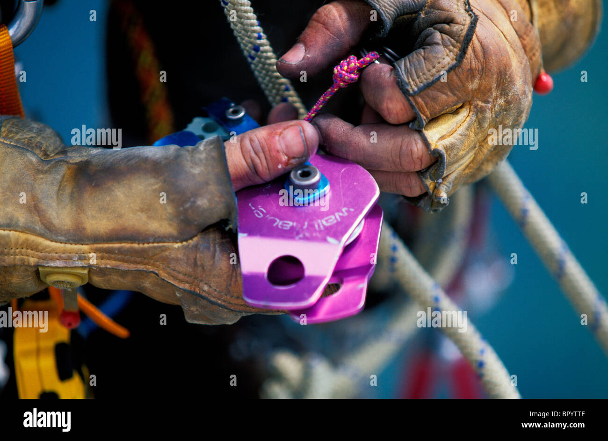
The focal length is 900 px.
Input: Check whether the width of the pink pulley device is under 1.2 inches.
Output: Nope.
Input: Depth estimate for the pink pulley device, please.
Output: Around 16.2 inches.
